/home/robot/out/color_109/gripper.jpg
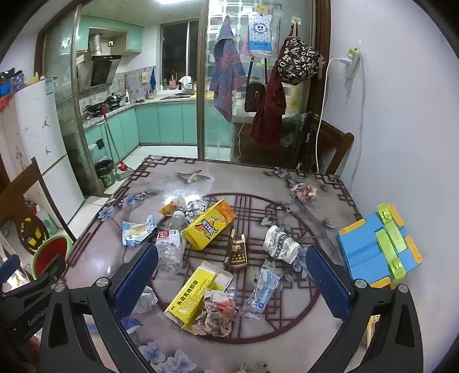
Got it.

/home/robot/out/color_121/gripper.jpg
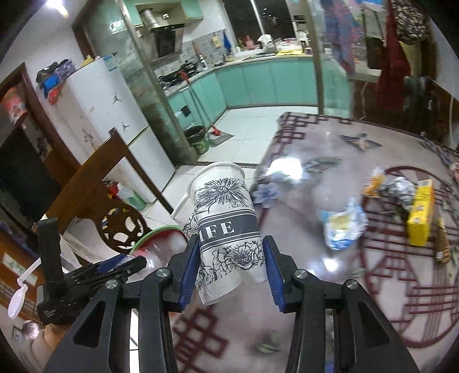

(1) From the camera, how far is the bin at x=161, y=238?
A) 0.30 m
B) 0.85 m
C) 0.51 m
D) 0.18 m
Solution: C)
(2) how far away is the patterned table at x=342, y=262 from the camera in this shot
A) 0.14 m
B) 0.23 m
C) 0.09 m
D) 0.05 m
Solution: B)
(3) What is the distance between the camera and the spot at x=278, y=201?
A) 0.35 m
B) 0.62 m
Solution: A)
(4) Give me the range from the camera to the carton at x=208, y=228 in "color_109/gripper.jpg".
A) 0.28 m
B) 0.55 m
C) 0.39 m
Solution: C)
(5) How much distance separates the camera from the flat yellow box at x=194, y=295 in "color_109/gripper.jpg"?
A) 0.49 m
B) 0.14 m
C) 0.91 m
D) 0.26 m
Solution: D)
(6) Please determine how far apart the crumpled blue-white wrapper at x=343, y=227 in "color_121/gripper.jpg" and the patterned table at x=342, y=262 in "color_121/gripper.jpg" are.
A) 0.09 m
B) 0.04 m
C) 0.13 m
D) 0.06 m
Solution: D)
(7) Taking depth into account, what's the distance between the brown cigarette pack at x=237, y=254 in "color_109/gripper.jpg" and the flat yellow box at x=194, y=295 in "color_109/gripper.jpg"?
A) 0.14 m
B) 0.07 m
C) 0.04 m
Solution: A)
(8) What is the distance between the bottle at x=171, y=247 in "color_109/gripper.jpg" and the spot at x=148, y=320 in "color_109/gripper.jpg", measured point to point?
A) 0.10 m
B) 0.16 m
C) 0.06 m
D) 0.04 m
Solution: B)
